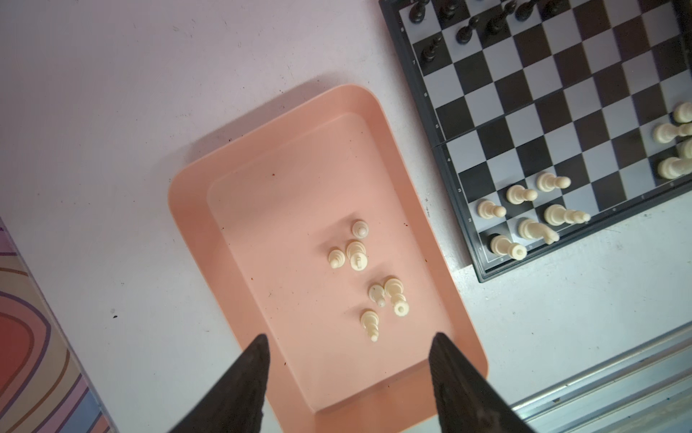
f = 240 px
Input: Determine where the black pawn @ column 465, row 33 lies with respect to the gripper's fingertips, reporting x, y, z in centimeters with camera axes x right, y down, z forward.
Output: (9.9, -19.2, 10.8)
